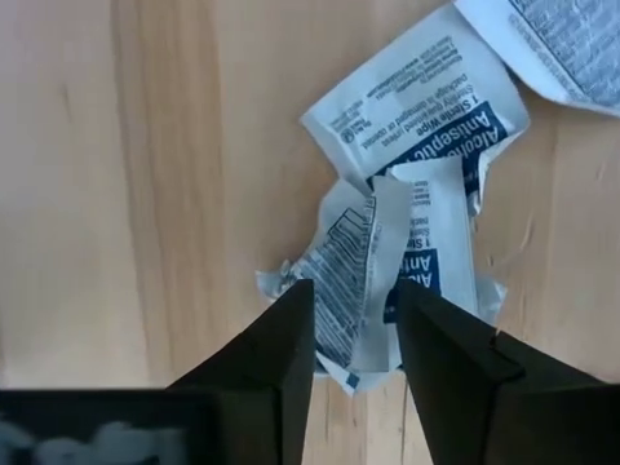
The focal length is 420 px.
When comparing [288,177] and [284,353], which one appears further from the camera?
[288,177]

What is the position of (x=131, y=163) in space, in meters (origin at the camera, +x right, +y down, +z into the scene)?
(-0.055, -0.021, 0.130)

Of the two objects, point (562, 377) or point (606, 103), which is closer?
point (562, 377)

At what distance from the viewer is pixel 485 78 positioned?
96mm

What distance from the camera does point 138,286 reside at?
13.8 cm

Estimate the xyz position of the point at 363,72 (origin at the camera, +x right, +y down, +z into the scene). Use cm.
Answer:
(1.3, -4.0, 10.4)

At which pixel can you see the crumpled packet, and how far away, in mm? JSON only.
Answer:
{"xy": [423, 264], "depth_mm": 103}

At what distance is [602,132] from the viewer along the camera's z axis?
9.8 cm

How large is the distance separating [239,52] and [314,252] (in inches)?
2.32

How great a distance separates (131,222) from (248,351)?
8.3 centimetres

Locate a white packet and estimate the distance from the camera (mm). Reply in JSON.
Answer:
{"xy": [432, 110], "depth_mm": 101}

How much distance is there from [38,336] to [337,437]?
0.111 m

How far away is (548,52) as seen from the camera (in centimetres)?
9.3

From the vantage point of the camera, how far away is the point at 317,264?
0.112m

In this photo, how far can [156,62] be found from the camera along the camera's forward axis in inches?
4.82

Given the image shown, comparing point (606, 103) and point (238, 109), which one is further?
point (238, 109)

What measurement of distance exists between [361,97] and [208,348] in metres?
0.089

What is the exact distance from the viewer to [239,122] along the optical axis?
0.393 ft

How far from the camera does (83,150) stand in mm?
134
